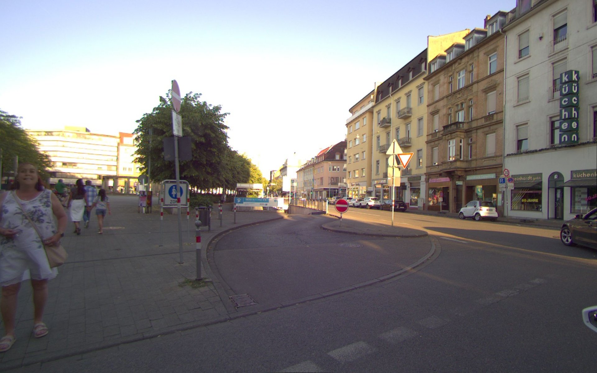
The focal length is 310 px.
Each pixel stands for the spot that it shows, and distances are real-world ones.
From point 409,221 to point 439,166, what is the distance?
19900mm

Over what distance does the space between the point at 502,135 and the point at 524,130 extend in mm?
2068

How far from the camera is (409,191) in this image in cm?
4226

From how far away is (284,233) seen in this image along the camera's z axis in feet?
37.7

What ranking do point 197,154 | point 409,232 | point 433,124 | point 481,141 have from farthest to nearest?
point 433,124
point 481,141
point 197,154
point 409,232

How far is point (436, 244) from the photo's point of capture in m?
10.3

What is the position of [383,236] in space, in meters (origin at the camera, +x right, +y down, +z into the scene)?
(3.06, 1.69, 11.35)

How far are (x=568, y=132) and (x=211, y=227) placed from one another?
23712mm

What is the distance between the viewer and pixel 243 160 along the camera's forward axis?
1997 inches

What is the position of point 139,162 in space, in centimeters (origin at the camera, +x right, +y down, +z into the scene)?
(-1300, -203, 2470)

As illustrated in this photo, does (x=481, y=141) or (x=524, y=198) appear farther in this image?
(x=481, y=141)

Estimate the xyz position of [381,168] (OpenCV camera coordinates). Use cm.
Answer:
(1315, -320, 4978)

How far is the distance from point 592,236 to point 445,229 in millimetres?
5714

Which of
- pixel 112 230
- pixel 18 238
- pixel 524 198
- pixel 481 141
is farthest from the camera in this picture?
pixel 481 141

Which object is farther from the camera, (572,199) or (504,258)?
(572,199)

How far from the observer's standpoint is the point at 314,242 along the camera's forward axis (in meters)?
9.59

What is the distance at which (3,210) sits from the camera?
9.82 feet

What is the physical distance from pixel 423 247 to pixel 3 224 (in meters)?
9.41

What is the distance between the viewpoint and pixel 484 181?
28.6m

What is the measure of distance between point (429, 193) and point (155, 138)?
102ft

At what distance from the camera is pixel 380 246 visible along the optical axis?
9285 mm

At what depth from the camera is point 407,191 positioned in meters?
42.2

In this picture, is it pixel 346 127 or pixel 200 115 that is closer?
pixel 200 115
